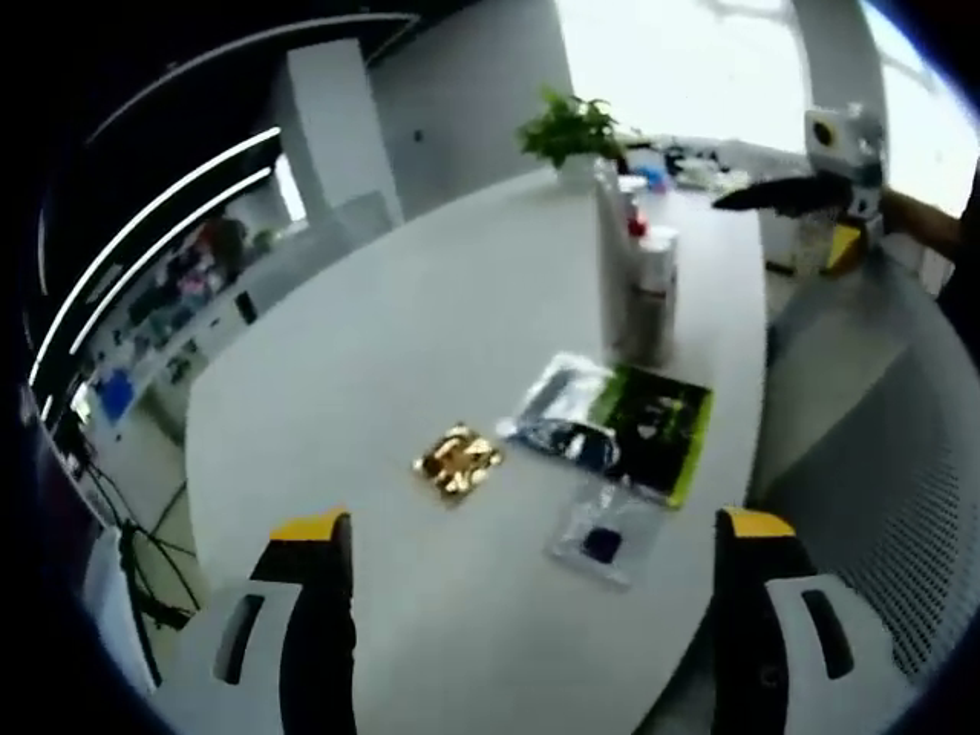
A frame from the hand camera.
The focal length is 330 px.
range the large white oval desk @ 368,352 to the blue-and-silver packet @ 564,417: 0.302 m
which nearer the large white oval desk or the blue-and-silver packet @ 564,417: the blue-and-silver packet
the crumpled gold foil sachet width (real): 0.058 m
